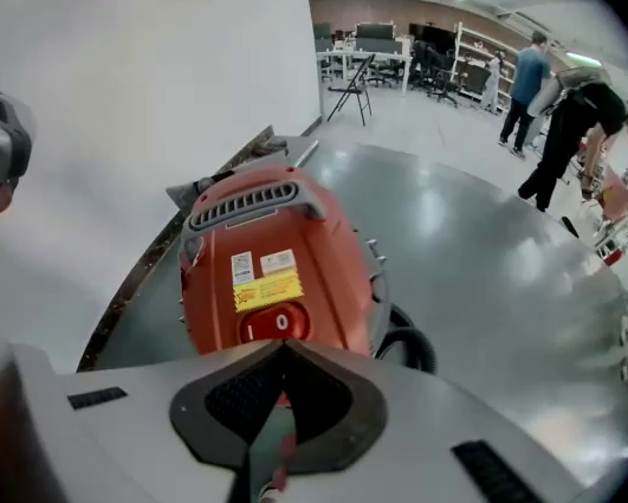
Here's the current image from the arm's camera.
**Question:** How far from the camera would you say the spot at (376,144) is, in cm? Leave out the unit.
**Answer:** 160.2

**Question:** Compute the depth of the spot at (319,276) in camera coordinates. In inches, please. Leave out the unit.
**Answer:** 6.1

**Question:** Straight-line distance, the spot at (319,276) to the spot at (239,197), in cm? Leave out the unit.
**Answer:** 10.3

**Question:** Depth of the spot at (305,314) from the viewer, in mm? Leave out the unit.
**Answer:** 143

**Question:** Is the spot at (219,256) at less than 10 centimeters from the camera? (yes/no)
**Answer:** no

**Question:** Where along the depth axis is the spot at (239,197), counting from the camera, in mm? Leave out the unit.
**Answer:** 151

